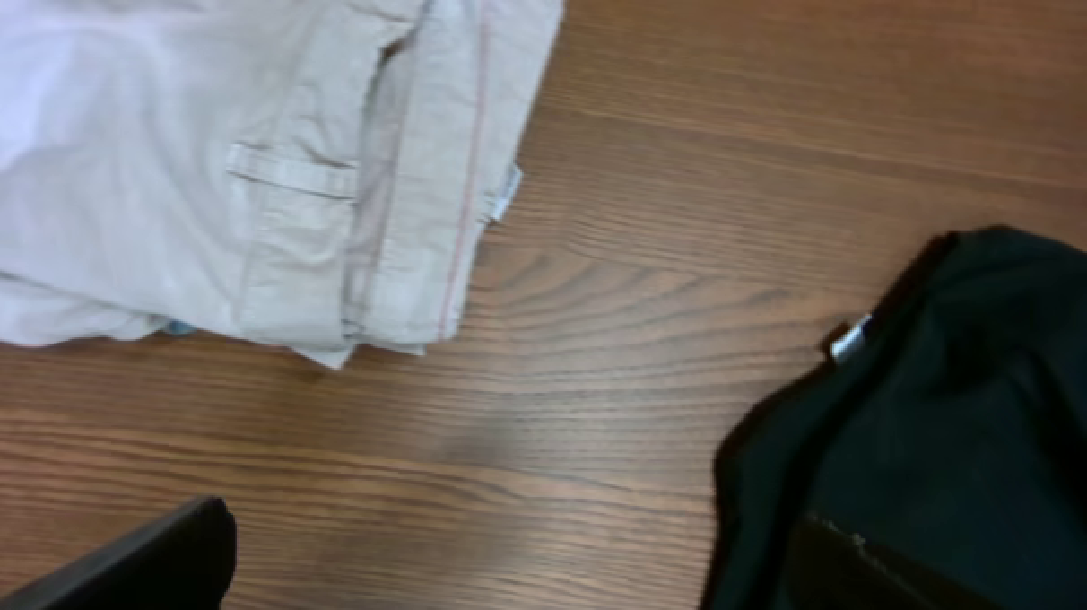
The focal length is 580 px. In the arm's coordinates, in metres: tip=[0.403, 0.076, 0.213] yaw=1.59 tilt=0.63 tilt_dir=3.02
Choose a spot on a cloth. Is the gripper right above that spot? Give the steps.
Cloth: at (223, 162)
Going straight down, the gripper lands at: (468, 457)
Gap right in the image ≈ -0.110 m
Gap up in the image ≈ 0.124 m
Image right, in the arm's axes = (cos(yaw), sin(yaw)) = (cos(1.59), sin(1.59)) = (-0.019, 1.000)
Image up, in the arm's axes = (-sin(yaw), cos(yaw)) = (-1.000, -0.019)
Move = gap right * image right + gap up * image up = -0.110 * (-0.019, 1.000) + 0.124 * (-1.000, -0.019) = (-0.122, -0.112) m
Goal = tip + move = (0.403, 0.076) + (-0.122, -0.112) = (0.281, -0.036) m
Distance to move = sqrt((-0.122)^2 + (-0.112)^2) = 0.166 m
Lined up (within 0.02 m)? 0.166 >= 0.02, so no
